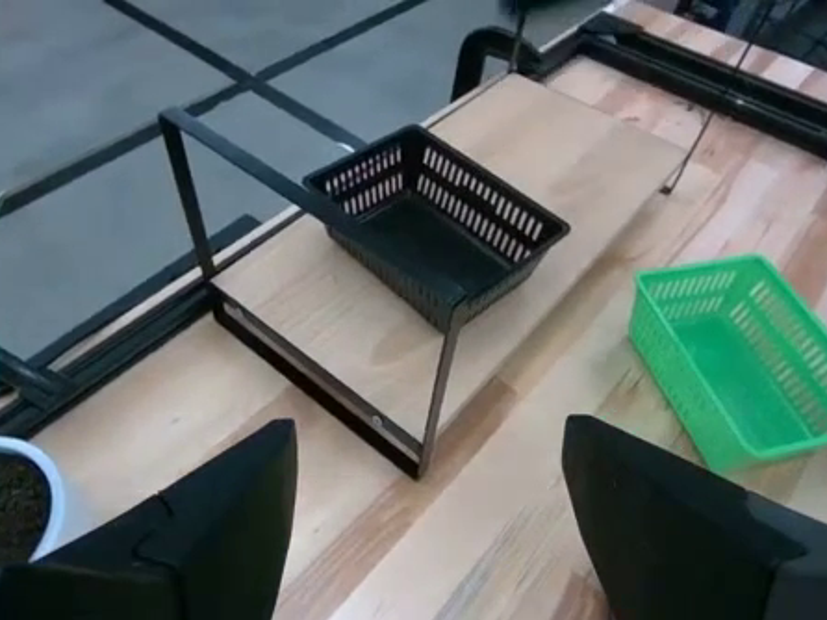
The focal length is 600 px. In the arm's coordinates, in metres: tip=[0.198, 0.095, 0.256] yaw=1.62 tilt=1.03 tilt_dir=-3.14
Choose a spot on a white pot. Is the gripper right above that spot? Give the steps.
White pot: pixel (54, 496)
Where the gripper would land: below the image
Offset right in the image ≈ -0.160 m
Offset up in the image ≈ 0.074 m
Image right, in the arm's axes = (cos(yaw), sin(yaw)) = (cos(1.62), sin(1.62)) = (-0.049, 0.999)
Image up, in the arm's axes = (-sin(yaw), cos(yaw)) = (-0.999, -0.049)
Move = offset right × image right + offset up × image up = -0.160 × (-0.049, 0.999) + 0.074 × (-0.999, -0.049) = (-0.066, -0.163) m
Goal = tip + move = (0.198, 0.095) + (-0.066, -0.163) = (0.132, -0.068) m
Length of the move = √((-0.066)² + (-0.163)²) = 0.176 m
Lined up (within 0.02 m)? 0.176 ≥ 0.02, so no
